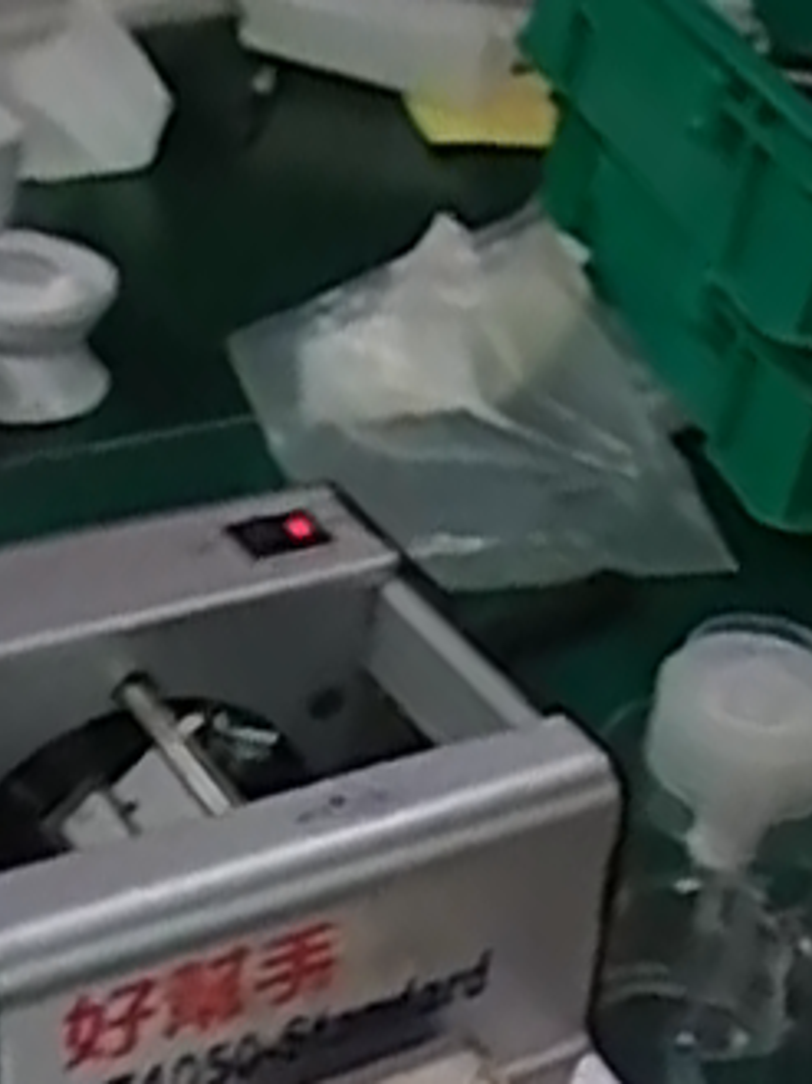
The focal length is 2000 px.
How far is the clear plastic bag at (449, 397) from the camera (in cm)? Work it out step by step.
Edge pixels: (445, 212), (655, 575)
Real size: about 15.7 cm
Size in pixels = sqrt((655 - 445)^2 + (575 - 212)^2) = 419 px
Depth = focal length * real size / size in pixels = 2000 * 15.7 / 419 = 74.9 cm
